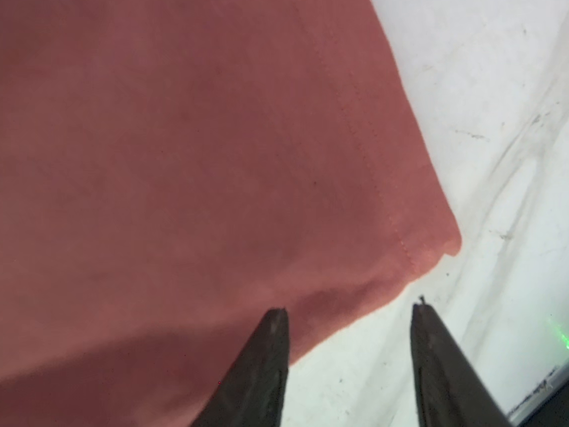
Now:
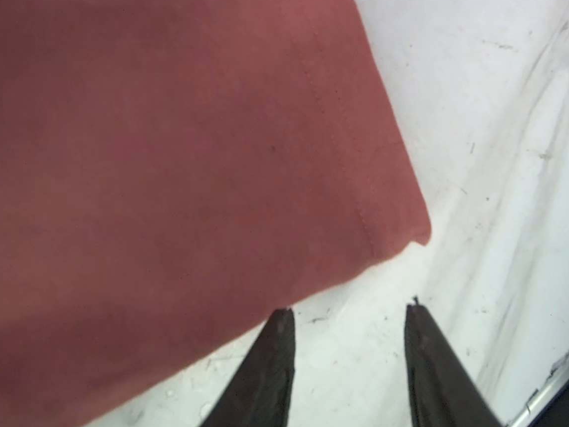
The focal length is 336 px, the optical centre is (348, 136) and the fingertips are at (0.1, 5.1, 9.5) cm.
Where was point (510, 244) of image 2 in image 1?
[465, 315]
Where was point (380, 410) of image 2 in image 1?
out of view
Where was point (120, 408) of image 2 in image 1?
out of view
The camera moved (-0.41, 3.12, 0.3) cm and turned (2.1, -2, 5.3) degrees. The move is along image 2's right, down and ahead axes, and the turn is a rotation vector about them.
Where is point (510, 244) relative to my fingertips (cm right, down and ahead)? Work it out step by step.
In image 1: (465, 315)
Lens distortion: small, but non-square pixels can throw off triangulation
Estimated depth ≈ 14.1 cm
Right of the camera ≈ 6.8 cm
Down from the camera ≈ 4.2 cm
From the fingertips = (right, down, depth) - fingertips = (6.8, 4.2, 14.1) - (0.1, 5.1, 9.5) = (6.7, -0.9, 4.6) cm
Between the fingers? no
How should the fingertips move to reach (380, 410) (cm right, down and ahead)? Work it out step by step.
In image 1: out of view, so can't triangulate
Estimated depth ≈ 13.5 cm
Right of the camera ≈ 1.3 cm
Down from the camera ≈ 10.3 cm
From the fingertips = (right, down, depth) - fingertips = (1.3, 10.3, 13.5) - (0.1, 5.1, 9.5) = (1.2, 5.2, 4.0) cm
Between the fingers? no
